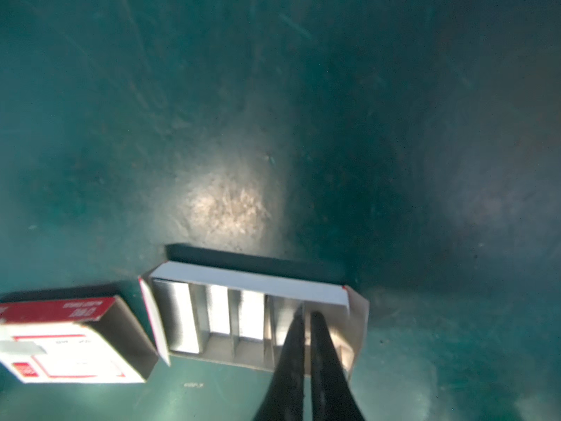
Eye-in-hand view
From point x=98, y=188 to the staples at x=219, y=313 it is 60 mm.
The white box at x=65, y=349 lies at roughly 111 mm from the camera.
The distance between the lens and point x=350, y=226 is 74 mm.
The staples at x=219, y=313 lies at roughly 99 mm from the camera.
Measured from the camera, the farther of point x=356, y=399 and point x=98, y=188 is point x=356, y=399.
